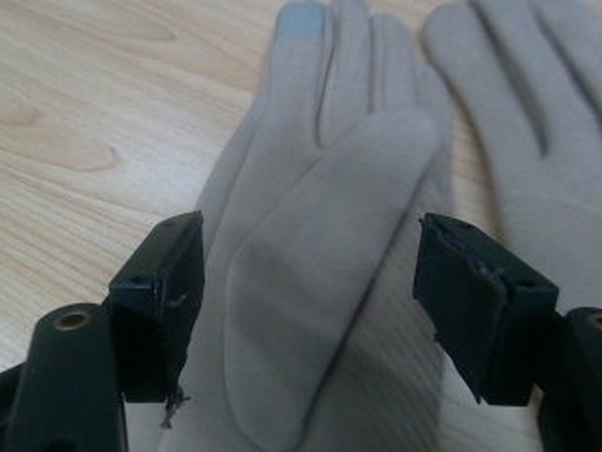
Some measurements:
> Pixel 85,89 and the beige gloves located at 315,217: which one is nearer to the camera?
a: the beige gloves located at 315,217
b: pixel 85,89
a
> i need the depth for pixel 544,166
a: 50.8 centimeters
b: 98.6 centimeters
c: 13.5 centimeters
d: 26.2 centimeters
c
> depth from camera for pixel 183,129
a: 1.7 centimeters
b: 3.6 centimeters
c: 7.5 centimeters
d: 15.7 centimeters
d
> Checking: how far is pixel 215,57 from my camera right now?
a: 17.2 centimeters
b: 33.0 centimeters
a
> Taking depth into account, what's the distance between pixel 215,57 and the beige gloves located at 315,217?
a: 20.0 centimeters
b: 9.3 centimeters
b
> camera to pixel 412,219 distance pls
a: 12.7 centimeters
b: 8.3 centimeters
a
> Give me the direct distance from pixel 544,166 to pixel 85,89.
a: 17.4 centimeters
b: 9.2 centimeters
a
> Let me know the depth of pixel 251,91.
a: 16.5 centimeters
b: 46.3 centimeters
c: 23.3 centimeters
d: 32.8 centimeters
a
